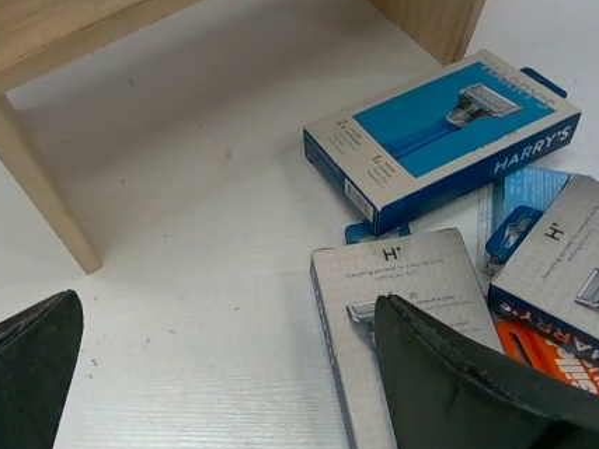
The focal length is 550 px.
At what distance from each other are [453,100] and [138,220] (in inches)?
11.21

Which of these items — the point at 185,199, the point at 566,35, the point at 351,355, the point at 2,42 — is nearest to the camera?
the point at 2,42

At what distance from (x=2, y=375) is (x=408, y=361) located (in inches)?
3.22

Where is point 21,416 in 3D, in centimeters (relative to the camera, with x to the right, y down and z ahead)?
(-5.5, 3.8, 10.4)

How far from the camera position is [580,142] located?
1.664 feet

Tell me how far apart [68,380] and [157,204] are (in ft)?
1.126

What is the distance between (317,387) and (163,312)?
0.427ft

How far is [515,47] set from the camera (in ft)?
1.847

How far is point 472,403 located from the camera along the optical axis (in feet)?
0.286

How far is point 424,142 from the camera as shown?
0.450 metres

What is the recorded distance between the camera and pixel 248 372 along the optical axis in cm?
39.9

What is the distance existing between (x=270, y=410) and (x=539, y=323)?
191mm

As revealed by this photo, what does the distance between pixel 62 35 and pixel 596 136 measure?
452 mm

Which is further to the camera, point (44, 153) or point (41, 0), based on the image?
point (44, 153)

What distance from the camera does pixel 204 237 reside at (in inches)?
17.76

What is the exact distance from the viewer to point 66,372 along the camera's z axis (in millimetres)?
131

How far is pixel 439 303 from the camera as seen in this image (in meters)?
0.393

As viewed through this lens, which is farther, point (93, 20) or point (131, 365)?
point (131, 365)

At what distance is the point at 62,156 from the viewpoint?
487mm

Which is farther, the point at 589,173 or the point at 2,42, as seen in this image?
the point at 589,173

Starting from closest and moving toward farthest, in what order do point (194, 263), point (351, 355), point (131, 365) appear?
point (351, 355) < point (131, 365) < point (194, 263)

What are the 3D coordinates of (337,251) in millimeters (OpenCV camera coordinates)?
(27, 20, 411)

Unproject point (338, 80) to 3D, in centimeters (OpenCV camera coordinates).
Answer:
(3.6, -13.7, 53.8)
